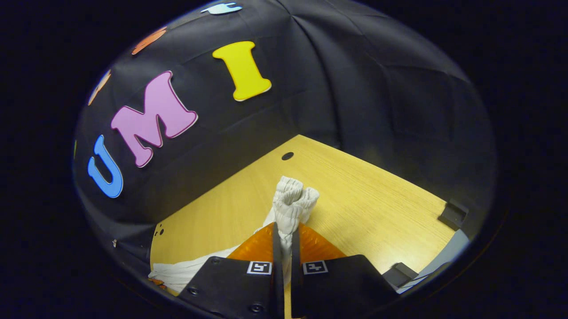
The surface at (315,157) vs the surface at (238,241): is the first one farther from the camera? Yes
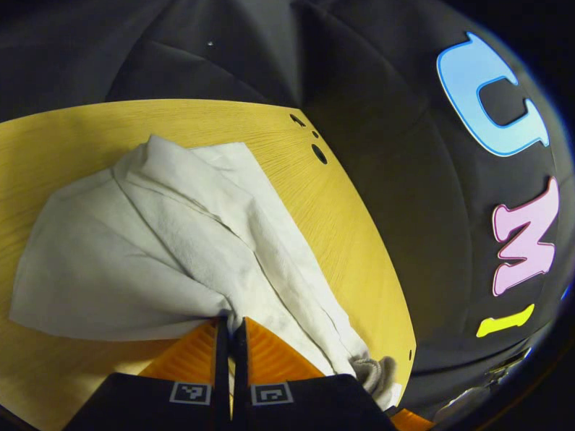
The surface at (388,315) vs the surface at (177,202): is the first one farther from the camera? Yes
